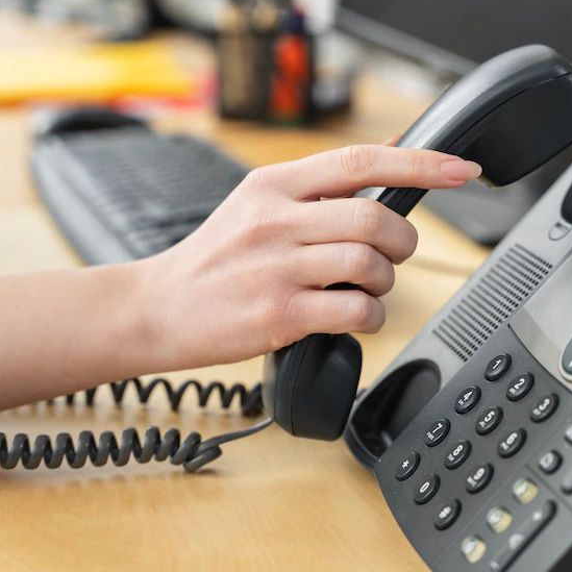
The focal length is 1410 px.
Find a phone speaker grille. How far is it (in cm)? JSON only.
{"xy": [492, 301], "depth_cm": 61.5}
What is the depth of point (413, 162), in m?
0.58
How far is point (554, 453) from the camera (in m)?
0.51
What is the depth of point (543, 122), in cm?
59.7
